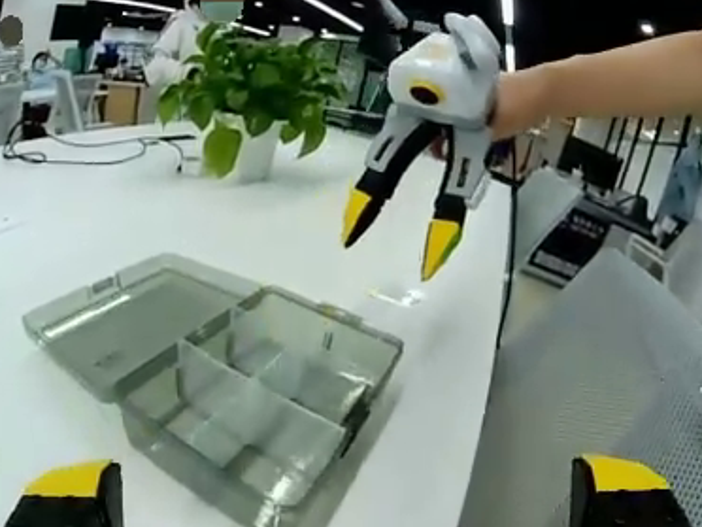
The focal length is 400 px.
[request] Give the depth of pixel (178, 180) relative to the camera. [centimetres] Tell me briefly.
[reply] Pixel (178, 180) has a depth from the camera of 65.9 centimetres.
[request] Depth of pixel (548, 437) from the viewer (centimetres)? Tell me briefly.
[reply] Pixel (548, 437) sits 23.7 centimetres from the camera.
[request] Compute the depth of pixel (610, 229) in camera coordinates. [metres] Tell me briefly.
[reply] The camera is separated from pixel (610, 229) by 2.534 metres.
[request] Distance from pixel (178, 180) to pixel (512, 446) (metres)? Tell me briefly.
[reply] From pixel (512, 446) to pixel (178, 180) it is 0.655 metres.
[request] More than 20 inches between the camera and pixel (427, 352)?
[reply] no
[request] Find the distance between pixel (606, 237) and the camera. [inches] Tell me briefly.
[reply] The depth of pixel (606, 237) is 101.1 inches.
